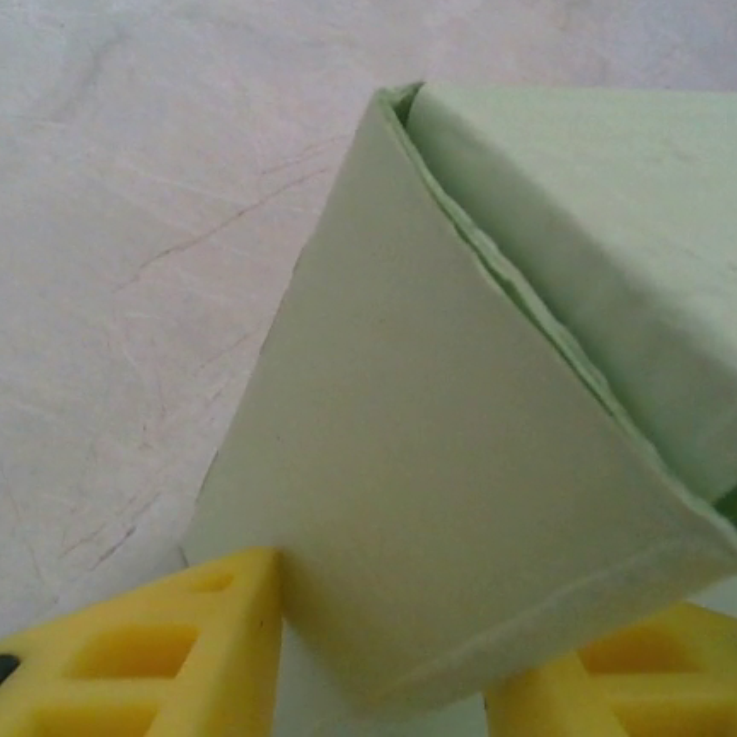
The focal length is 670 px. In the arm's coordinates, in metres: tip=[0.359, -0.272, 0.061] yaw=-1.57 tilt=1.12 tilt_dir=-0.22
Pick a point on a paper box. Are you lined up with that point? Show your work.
Paper box: at (519, 483)
Going straight down, the gripper lands at: (378, 583)
Gap right in the picture ≈ -0.012 m (measured in the arm's xy plane; from this camera angle, the point appears right of the landing spot)
Gap up in the picture ≈ -0.006 m (measured in the arm's xy plane; from this camera angle, the point appears above the landing spot)
Picture right, in the arm's axes = (cos(yaw), sin(yaw)) = (cos(-1.57), sin(-1.57)) = (0.001, -1.000)
Picture up, in the arm's axes = (-sin(yaw), cos(yaw)) = (1.000, 0.001)
Move = gap right * picture right + gap up * picture up = -0.012 * (0.001, -1.000) + (-0.006) * (1.000, 0.001) = (-0.006, 0.012) m
New position = tip + move = (0.359, -0.272) + (-0.006, 0.012) = (0.353, -0.260) m
Distance to move = sqrt((-0.006)^2 + 0.012^2) = 0.013 m
Lined up (within 0.02 m)? 0.013 < 0.02, so yes
